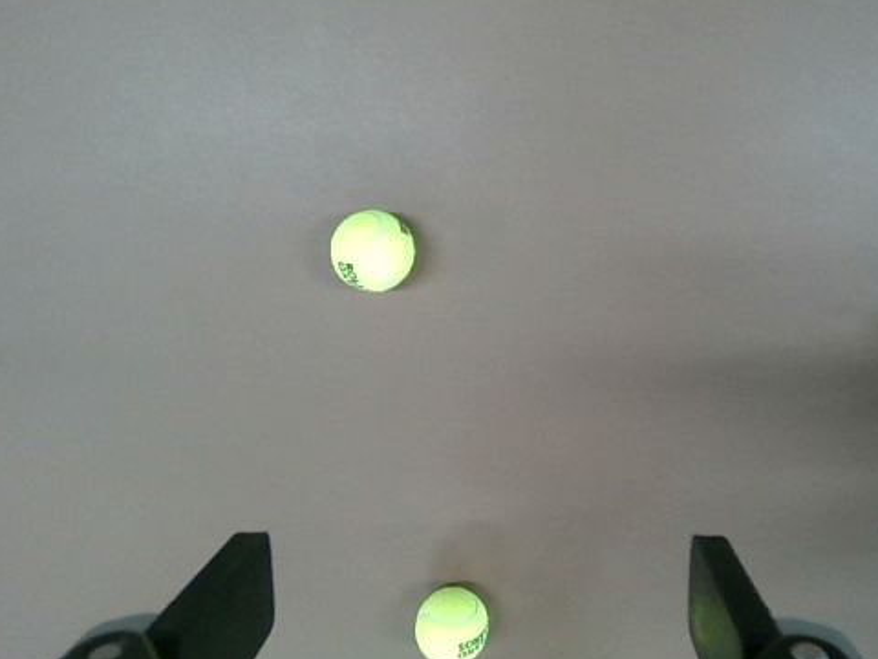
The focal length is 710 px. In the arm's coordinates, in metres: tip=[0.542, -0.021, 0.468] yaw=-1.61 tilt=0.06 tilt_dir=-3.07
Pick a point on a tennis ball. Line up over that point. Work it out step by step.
Tennis ball: pixel (370, 240)
Where the gripper would land: (510, 300)
Offset right in the image ≈ -0.109 m
Offset up in the image ≈ 0.058 m
Image right, in the arm's axes = (cos(yaw), sin(yaw)) = (cos(-1.61), sin(-1.61)) = (-0.039, -0.999)
Image up, in the arm's axes = (-sin(yaw), cos(yaw)) = (0.999, -0.039)
Move = offset right × image right + offset up × image up = -0.109 × (-0.039, -0.999) + 0.058 × (0.999, -0.039) = (0.062, 0.107) m
New position = tip + move = (0.542, -0.021) + (0.062, 0.107) = (0.604, 0.086) m
Distance to move = √(0.062² + 0.107²) = 0.124 m
Already lined up (within 0.02 m)? 0.124 ≥ 0.02, so no
